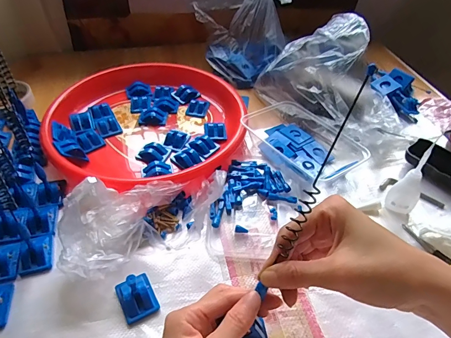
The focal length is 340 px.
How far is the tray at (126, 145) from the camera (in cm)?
53.1
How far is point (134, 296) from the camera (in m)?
0.335
